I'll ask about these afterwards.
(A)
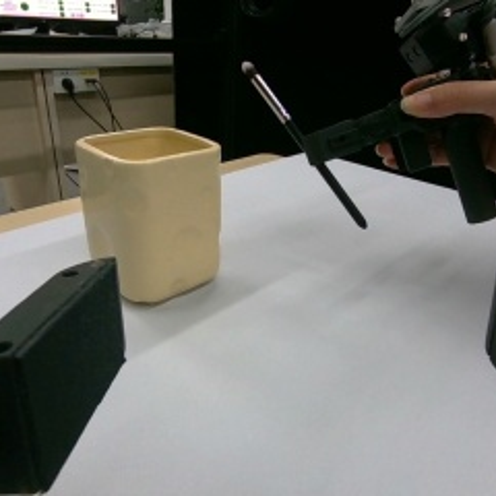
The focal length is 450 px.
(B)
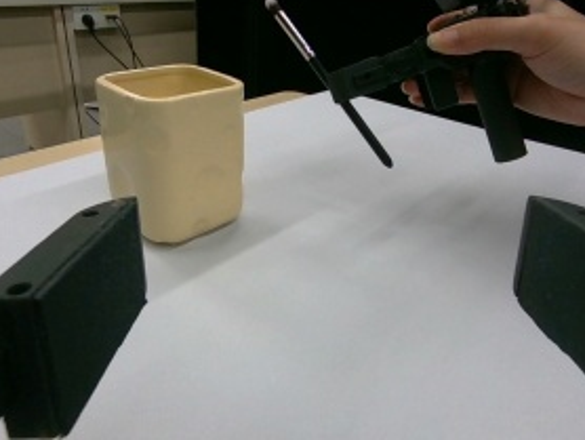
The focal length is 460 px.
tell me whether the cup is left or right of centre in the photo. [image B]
Left
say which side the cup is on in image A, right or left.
Left
